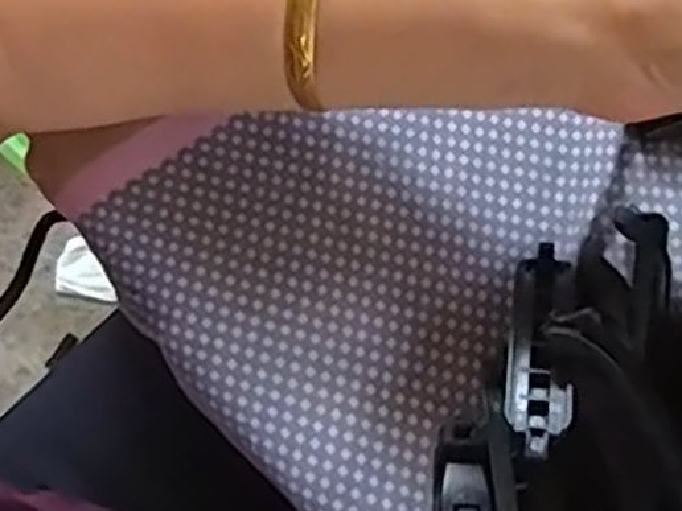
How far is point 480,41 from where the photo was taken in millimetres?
231

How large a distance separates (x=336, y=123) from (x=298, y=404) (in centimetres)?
9.4

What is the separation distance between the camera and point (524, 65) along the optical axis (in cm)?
23.3

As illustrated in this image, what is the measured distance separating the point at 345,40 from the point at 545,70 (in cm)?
5.3

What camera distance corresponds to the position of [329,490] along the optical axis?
0.301 meters

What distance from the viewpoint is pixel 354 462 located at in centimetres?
30.1

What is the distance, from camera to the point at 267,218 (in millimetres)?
315

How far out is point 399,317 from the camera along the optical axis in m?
0.308

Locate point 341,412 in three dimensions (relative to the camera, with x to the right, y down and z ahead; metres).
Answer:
(0.001, 0.049, 0.304)

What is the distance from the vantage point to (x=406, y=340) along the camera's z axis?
12.08 inches

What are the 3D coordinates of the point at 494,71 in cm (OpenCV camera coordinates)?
(4.0, -4.8, 23.8)

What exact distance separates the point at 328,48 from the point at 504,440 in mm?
127

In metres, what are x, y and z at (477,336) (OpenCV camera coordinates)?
(0.045, 0.025, 0.306)

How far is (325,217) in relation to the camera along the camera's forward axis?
1.033 feet

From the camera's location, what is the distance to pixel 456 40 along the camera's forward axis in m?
0.233
